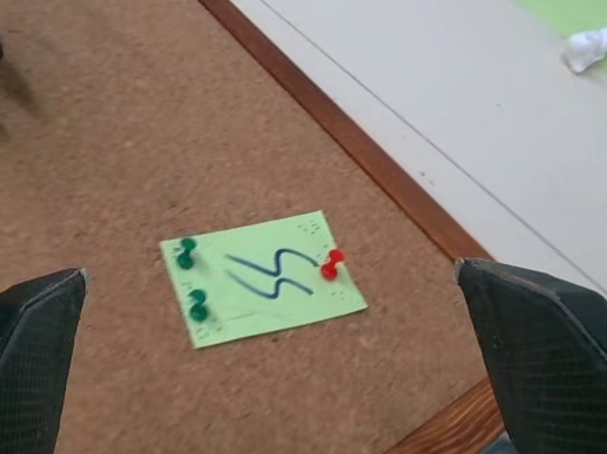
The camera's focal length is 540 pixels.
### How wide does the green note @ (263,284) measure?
I'd put it at 6.6 cm.

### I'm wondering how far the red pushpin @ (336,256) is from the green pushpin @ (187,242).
Straight line: 6.1 cm.

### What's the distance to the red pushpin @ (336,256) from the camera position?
22.4 cm from the camera.

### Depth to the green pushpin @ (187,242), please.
22.3 cm from the camera.

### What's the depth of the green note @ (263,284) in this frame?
Estimated at 22.7 cm.

